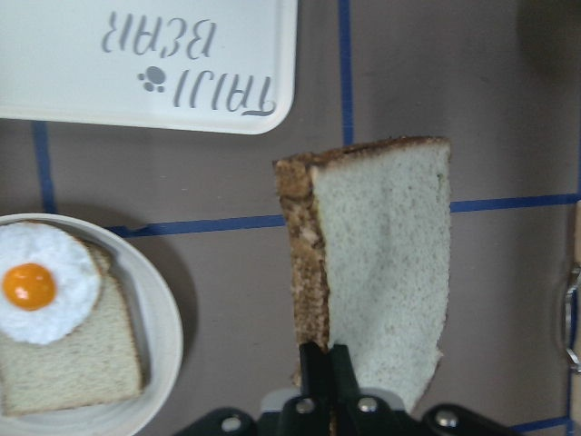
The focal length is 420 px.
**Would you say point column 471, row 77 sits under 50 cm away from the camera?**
Yep

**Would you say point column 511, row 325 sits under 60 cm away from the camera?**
Yep

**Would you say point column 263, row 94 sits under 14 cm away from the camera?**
Nope

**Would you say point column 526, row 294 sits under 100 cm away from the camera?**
Yep

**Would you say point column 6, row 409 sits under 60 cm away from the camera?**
Yep

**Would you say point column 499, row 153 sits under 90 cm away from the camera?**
Yep

